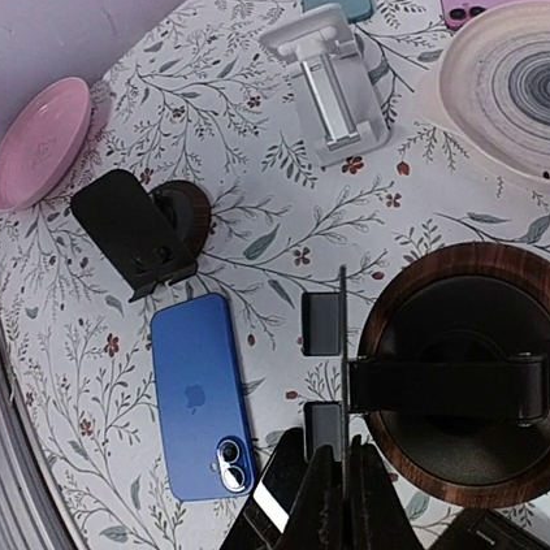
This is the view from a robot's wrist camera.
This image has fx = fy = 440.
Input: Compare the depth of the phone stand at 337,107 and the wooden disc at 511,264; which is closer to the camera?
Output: the wooden disc
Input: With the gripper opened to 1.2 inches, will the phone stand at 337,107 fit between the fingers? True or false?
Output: false
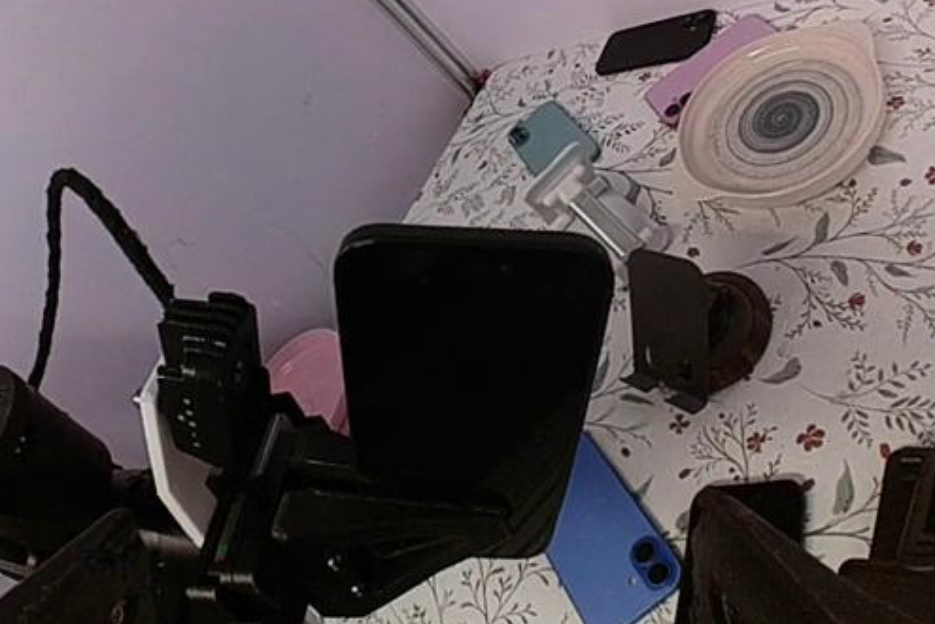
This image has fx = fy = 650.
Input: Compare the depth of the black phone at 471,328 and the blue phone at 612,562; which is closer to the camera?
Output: the black phone
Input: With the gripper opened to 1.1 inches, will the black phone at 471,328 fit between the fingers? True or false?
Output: false
